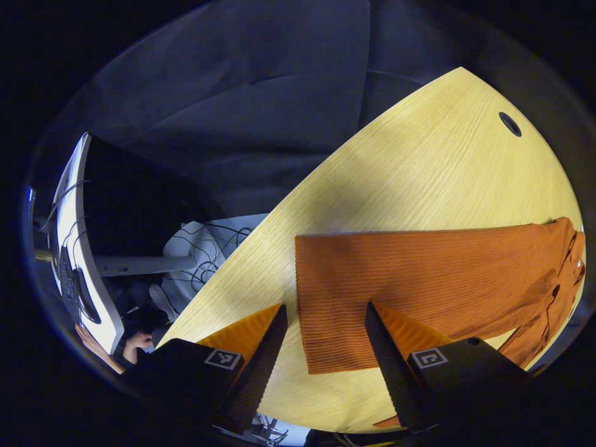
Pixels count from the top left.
1. How far into the scene is the surface at (490, 297), counting from the camera? Answer in cm.
About 11.5 cm.
2. Looking at this photo, what's the depth of the cuff at (331, 310)? Answer in cm.
About 13.5 cm.
3. How much distance separates the camera from the surface at (389, 347)? Answer in cm.
About 7.6 cm.
4. Depth to the surface at (448, 347), please. Answer in cm.
About 5.2 cm.
5. What's the camera depth reading for the surface at (474, 197)? Answer in cm.
About 13.3 cm.
